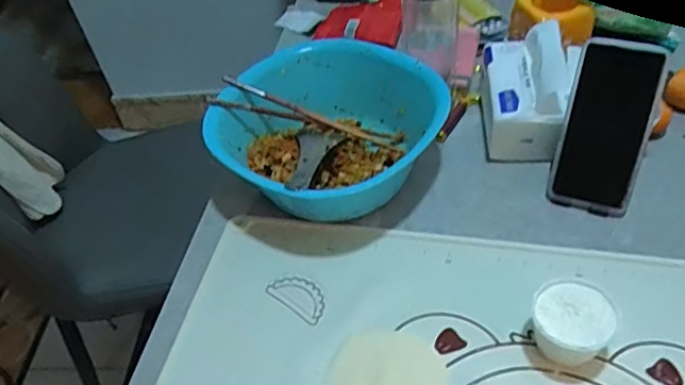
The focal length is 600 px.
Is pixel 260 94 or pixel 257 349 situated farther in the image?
pixel 260 94

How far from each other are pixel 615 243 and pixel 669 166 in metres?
0.126

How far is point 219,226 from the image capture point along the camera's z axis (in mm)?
689

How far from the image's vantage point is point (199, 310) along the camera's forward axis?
1.984 ft

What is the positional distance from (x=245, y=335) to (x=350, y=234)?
0.520 feet

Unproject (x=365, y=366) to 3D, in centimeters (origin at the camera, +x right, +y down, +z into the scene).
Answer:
(2.1, 15.6, 53.9)

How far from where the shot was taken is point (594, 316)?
20.03 inches

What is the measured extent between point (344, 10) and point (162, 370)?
647 millimetres

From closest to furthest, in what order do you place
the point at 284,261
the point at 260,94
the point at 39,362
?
the point at 284,261, the point at 260,94, the point at 39,362

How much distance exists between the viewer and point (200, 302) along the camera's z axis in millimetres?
610

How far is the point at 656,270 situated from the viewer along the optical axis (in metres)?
0.588

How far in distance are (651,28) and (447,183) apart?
1.294 feet

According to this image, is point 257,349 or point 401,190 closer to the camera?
point 257,349

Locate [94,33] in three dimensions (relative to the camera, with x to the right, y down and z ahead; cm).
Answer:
(-85.4, -54.7, 206.6)

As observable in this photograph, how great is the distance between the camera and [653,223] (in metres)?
0.625

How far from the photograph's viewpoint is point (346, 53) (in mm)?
736

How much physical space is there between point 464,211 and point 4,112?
2.877ft

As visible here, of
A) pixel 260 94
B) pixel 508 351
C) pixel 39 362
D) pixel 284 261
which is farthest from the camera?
pixel 39 362

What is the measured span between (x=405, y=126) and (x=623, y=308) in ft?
1.049

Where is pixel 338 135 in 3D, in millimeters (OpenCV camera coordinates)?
(-4, -66, 692)

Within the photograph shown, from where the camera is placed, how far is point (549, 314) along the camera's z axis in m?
0.513

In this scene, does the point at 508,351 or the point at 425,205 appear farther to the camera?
the point at 425,205

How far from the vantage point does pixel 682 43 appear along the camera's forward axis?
0.839m
